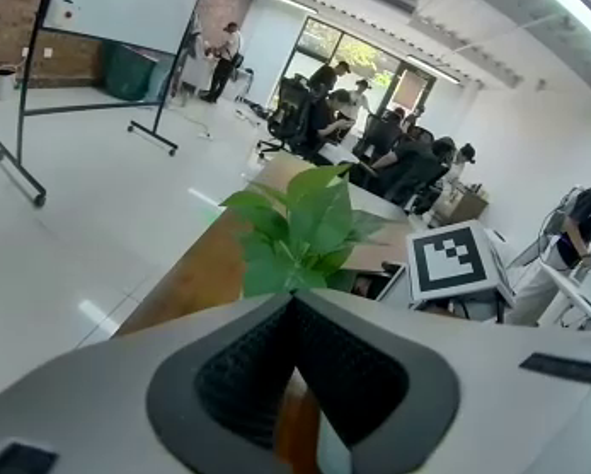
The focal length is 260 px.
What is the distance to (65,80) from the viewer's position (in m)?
1.947

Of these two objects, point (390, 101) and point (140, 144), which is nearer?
point (140, 144)

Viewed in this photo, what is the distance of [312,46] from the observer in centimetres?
393.9

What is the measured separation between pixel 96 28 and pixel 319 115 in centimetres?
205.3

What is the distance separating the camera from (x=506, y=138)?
322.8 cm

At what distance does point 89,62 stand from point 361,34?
451.0 cm

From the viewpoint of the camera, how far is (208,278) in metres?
0.369

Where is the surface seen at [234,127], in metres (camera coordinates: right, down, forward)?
(-0.949, -1.632, 3.577)

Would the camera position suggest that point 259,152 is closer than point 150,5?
No

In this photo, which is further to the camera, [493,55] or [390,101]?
[390,101]

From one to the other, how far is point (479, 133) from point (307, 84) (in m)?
3.529

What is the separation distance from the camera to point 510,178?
3091 millimetres

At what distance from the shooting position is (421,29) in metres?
3.035

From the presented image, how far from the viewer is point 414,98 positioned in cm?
417.2

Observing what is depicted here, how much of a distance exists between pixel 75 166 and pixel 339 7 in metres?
4.857

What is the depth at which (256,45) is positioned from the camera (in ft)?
13.431

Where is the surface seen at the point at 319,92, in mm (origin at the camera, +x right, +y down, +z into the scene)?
(256, -1479, 2368)

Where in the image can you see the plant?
(300,231)
